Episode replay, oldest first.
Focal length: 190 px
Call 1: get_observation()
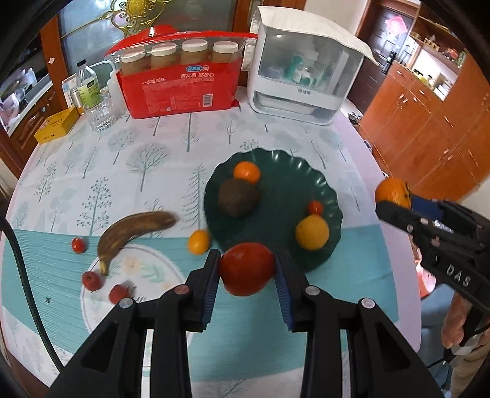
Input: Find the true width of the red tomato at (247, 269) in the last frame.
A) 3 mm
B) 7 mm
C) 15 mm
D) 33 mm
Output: D
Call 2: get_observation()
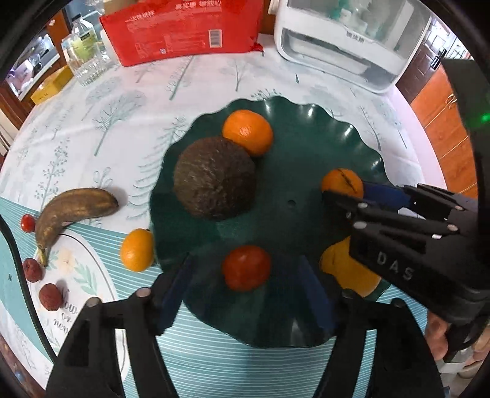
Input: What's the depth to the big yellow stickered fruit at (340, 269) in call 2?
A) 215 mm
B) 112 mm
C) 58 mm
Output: B
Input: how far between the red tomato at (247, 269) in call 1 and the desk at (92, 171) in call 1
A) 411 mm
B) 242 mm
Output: A
